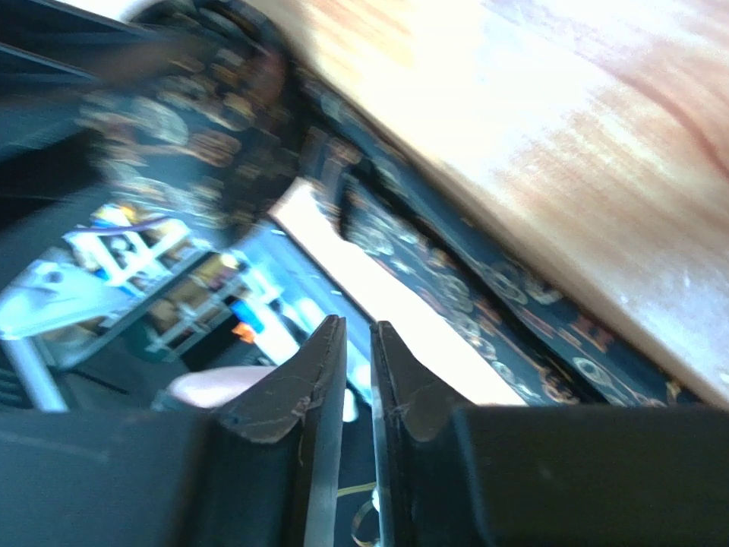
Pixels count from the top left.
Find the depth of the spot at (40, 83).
5.2 in
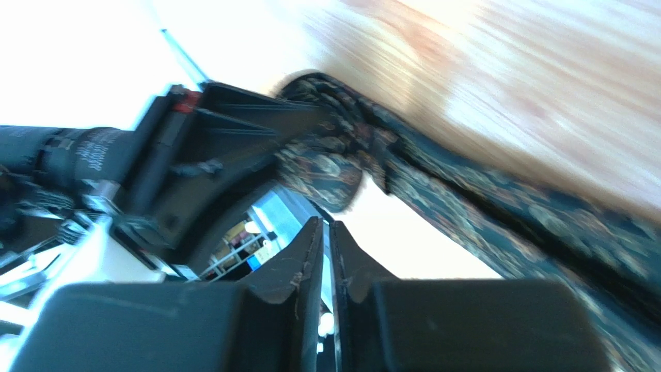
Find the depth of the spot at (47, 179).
7.0 in
